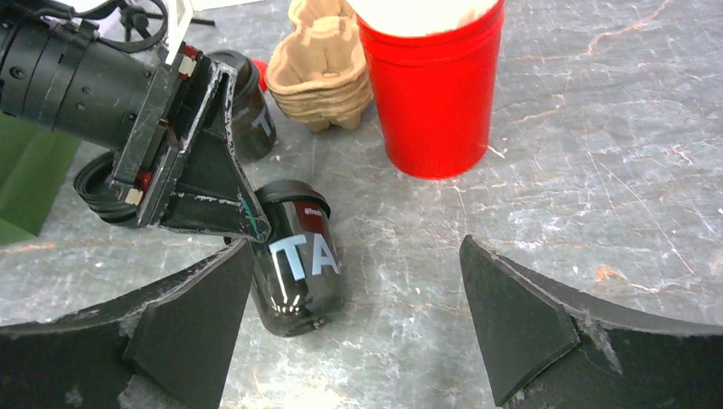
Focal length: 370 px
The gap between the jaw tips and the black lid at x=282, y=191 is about 151 mm.
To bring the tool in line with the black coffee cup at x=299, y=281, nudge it left.
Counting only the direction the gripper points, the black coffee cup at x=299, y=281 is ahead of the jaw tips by 40 mm.
